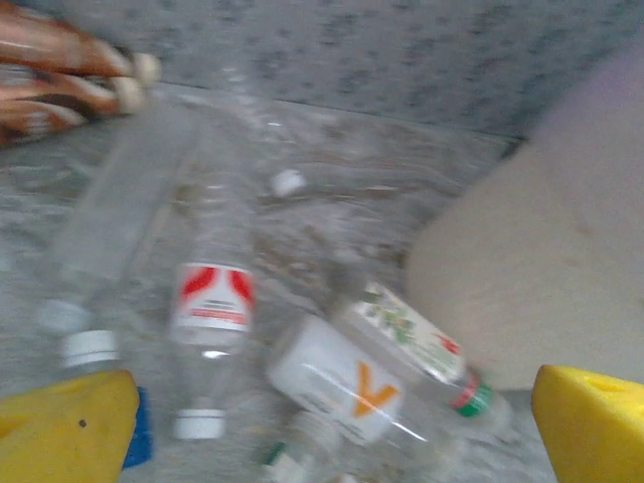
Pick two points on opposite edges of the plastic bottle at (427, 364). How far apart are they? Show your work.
Physical size: about 26.3 cm
Endpoints: (330, 275), (504, 435)
Size in pixels = sqrt((504 - 330)^2 + (435 - 275)^2) = 236 px
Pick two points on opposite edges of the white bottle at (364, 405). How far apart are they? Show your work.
Physical size: about 6.1 cm
Endpoints: (343, 434), (390, 373)
Size in pixels = sqrt((390 - 343)^2 + (434 - 373)^2) = 77 px
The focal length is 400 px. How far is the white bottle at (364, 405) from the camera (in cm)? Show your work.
Distance = focal length * physical size / size in pixels = 400 * 6.1 / 77 = 31.7 cm
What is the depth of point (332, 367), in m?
0.30
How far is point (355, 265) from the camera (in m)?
0.44
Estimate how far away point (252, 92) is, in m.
0.48
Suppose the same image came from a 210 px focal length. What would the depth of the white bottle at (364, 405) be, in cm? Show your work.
Distance = focal length * physical size / size in pixels = 210 * 6.1 / 77 = 16.6 cm
